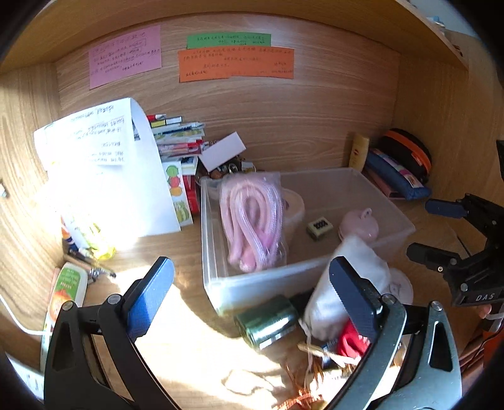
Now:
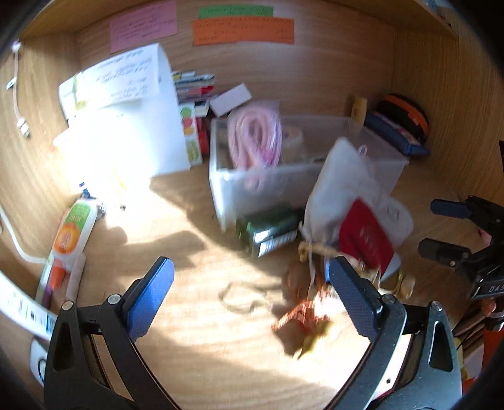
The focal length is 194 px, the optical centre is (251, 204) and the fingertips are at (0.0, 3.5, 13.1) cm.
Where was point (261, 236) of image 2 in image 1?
[260, 335]
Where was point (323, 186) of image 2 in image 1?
[325, 289]
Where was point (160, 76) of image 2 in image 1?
[138, 133]
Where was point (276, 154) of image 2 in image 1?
[275, 238]
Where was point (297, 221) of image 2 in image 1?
[297, 317]
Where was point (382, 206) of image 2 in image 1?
[383, 284]
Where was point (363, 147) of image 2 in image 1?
[367, 210]
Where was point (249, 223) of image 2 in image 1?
[248, 326]
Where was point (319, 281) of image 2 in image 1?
[316, 367]
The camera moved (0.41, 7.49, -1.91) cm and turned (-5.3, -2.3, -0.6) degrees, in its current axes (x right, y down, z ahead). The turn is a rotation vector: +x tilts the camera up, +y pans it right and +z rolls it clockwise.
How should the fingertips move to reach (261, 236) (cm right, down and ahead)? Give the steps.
Match in image 1: (260, 335)
Lens distortion: too large to triangulate
Depth by eye ≈ 17.1 cm
Right of the camera = (x - centre x) * depth / focal length = (261 - 251) * 17.1 / 194 = 0.9 cm
Down from the camera = (y - centre y) * depth / focal length = (236 - 204) * 17.1 / 194 = 2.8 cm
Offset = (right, down, depth) - fingertips = (0.9, 2.8, 17.1) - (0.0, 3.5, 13.1) = (0.9, -0.7, 4.0) cm
Between the fingers? no
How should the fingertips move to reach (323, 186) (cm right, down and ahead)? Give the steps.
Match in image 1: (325, 289)
Lens distortion: too large to triangulate
Depth by eye ≈ 16.2 cm
Right of the camera ≈ 6.3 cm
Down from the camera ≈ -1.5 cm
Offset = (right, down, depth) - fingertips = (6.3, -1.5, 16.2) - (0.0, 3.5, 13.1) = (6.3, -5.0, 3.1) cm
Between the fingers? no
